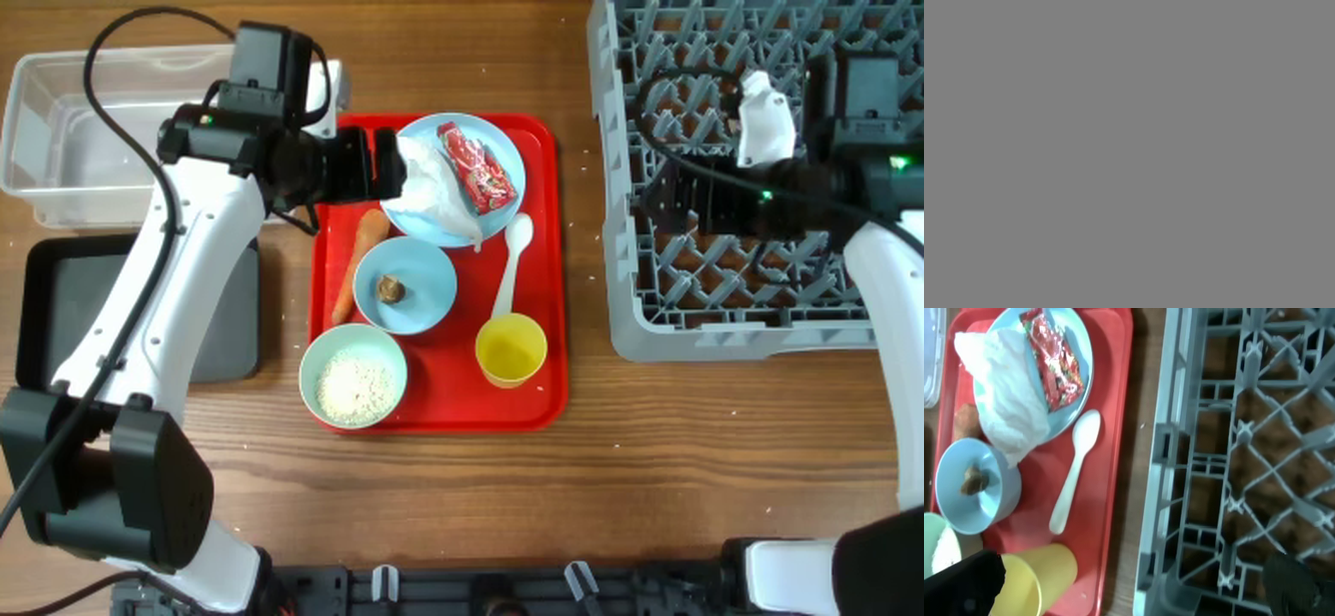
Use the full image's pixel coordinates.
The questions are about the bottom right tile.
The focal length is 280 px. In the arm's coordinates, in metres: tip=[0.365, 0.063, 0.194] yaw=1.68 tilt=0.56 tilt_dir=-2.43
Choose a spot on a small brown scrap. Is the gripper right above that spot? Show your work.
Small brown scrap: pixel (972, 480)
Going straight down, the gripper lands at: (1198, 501)
Offset right in the picture ≈ -0.282 m
Offset up in the picture ≈ 0.016 m
Picture right, in the arm's axes = (cos(yaw), sin(yaw)) = (cos(1.68), sin(1.68)) = (-0.109, 0.994)
Picture up, in the arm's axes = (-sin(yaw), cos(yaw)) = (-0.994, -0.109)
Move = offset right * picture right + offset up * picture up = -0.282 * (-0.109, 0.994) + 0.016 * (-0.994, -0.109) = (0.015, -0.282) m
New position = tip + move = (0.365, 0.063) + (0.015, -0.282) = (0.380, -0.219) m
Distance to move = sqrt(0.015^2 + (-0.282)^2) = 0.282 m
Lined up (within 0.02 m)? 0.282 >= 0.02, so no
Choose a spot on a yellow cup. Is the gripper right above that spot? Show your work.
Yellow cup: pixel (1044, 573)
Going straight down, the gripper lands at: (1198, 501)
Offset right in the picture ≈ -0.144 m
Offset up in the picture ≈ -0.073 m
Picture right, in the arm's axes = (cos(yaw), sin(yaw)) = (cos(1.68), sin(1.68)) = (-0.109, 0.994)
Picture up, in the arm's axes = (-sin(yaw), cos(yaw)) = (-0.994, -0.109)
Move = offset right * picture right + offset up * picture up = -0.144 * (-0.109, 0.994) + (-0.073) * (-0.994, -0.109) = (0.088, -0.135) m
New position = tip + move = (0.365, 0.063) + (0.088, -0.135) = (0.453, -0.072) m
Distance to move = sqrt(0.088^2 + (-0.135)^2) = 0.161 m
Lined up (within 0.02 m)? 0.161 >= 0.02, so no
